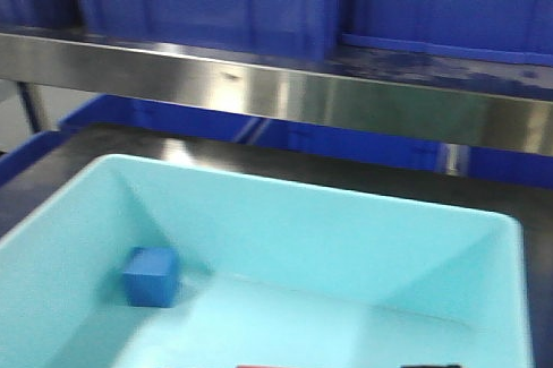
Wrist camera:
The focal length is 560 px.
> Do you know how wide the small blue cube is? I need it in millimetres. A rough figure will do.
44 mm
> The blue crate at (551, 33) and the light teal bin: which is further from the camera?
the blue crate
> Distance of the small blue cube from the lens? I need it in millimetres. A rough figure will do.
434 mm
